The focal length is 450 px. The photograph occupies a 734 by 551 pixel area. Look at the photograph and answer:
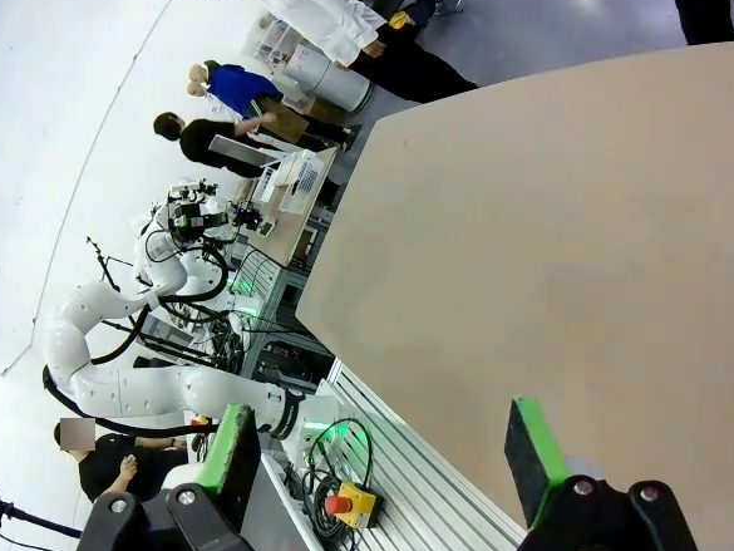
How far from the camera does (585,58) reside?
180.9cm

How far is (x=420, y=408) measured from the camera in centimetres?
63.5

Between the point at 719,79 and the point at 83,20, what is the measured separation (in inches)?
152.25

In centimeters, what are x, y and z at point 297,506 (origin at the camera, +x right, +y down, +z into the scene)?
(-17.8, 59.4, 105.7)

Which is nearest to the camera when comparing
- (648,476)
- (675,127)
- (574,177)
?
(648,476)

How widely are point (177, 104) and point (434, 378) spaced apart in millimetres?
3261

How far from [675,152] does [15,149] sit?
12.539ft

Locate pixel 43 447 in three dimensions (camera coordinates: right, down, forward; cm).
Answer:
(-260.1, 135.4, 278.7)

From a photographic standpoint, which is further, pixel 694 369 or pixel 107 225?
pixel 107 225

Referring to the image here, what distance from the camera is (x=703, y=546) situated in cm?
24.4

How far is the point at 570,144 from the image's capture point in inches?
21.97

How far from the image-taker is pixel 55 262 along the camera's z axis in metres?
2.948

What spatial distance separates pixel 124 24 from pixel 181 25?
461 millimetres

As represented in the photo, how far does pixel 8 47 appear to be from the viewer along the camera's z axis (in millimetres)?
2395

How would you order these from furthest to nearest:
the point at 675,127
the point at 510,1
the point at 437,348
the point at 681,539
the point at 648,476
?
the point at 510,1, the point at 437,348, the point at 675,127, the point at 648,476, the point at 681,539

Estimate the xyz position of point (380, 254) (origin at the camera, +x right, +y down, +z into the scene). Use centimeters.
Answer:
(2.8, -4.4, 92.6)

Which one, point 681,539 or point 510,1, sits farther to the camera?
point 510,1

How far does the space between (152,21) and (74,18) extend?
665 millimetres

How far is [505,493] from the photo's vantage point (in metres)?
0.450

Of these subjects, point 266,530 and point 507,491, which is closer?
point 507,491

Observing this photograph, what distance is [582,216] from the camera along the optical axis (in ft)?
1.647

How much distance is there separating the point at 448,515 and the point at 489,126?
0.669 meters

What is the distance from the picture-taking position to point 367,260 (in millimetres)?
967
